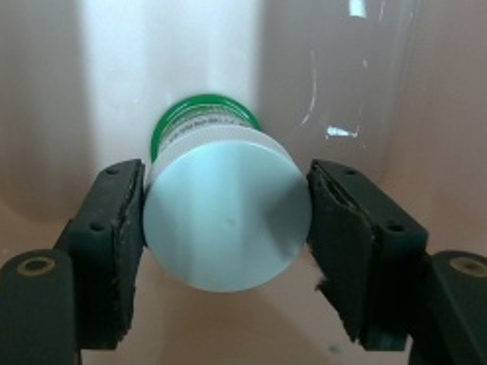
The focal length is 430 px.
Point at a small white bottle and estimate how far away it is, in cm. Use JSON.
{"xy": [226, 197], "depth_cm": 8.1}
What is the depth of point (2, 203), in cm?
14.9
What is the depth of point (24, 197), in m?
0.15
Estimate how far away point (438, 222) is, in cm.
17.3
